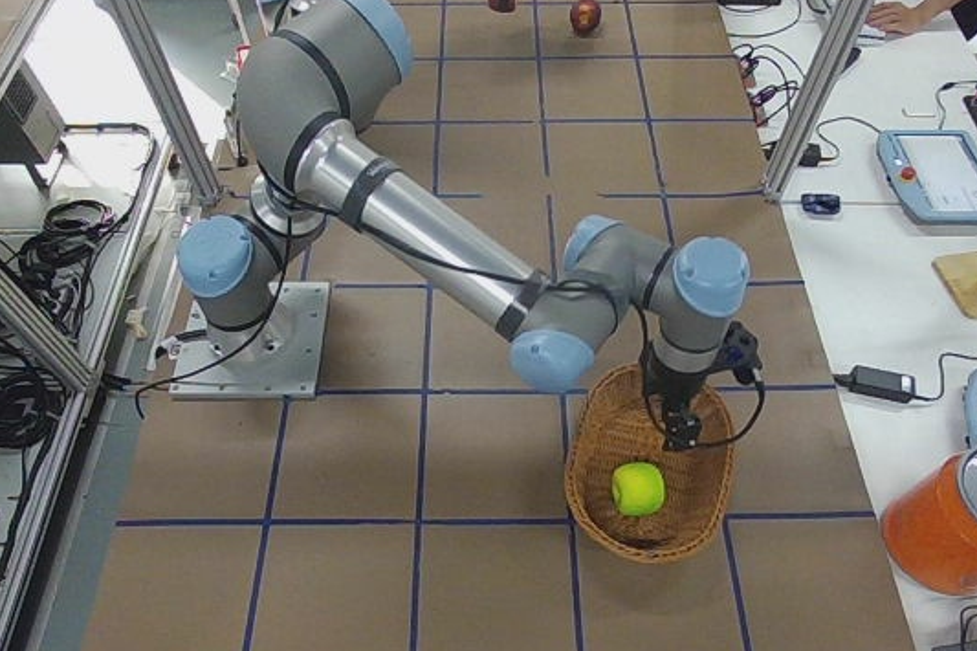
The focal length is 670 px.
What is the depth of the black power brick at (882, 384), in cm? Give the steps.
Physical span ≈ 12.3 cm
Endpoints: (848, 377), (915, 390)
Span in the image = √((915 − 848)² + (390 − 377)²) = 68 px
Distance = focal length × physical span ÷ span in the image = 670 × 12.3 ÷ 68 = 121.2 cm
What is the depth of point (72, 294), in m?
2.13
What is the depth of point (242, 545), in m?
1.05
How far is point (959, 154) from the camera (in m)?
1.55
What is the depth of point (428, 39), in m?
1.71
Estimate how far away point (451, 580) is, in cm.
102.0
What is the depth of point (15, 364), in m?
1.94
